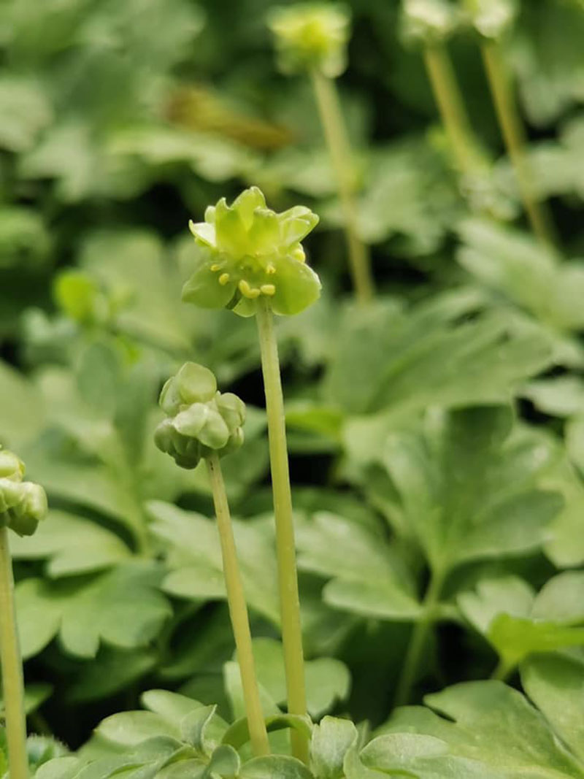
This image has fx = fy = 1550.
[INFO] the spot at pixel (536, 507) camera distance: 11.1 centimeters
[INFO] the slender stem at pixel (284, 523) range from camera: 8.8 centimeters
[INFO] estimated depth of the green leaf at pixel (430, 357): 12.9 centimeters
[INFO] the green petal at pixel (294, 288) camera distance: 8.7 centimeters
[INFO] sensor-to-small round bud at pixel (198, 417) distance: 8.4 centimeters
